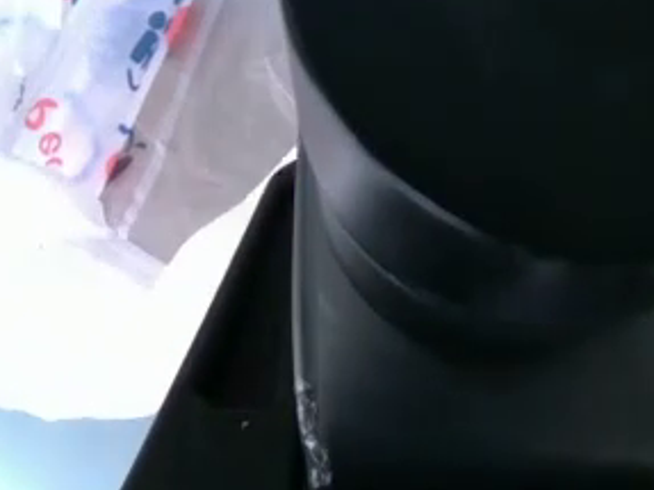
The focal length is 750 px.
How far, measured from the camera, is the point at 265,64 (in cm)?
35.4

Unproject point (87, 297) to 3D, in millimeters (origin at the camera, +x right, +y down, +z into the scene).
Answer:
(-94, 20, 300)

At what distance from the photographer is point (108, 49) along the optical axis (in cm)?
35.9

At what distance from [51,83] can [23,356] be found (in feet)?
0.435

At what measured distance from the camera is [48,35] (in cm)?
35.6

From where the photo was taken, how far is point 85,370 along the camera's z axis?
0.307 m

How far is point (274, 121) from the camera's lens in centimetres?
34.7

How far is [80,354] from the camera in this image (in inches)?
11.97

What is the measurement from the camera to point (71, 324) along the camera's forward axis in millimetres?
301

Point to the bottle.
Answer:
(602, 108)

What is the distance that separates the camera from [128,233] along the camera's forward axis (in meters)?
0.380

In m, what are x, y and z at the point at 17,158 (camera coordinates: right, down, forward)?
(-0.128, -0.036, 0.316)
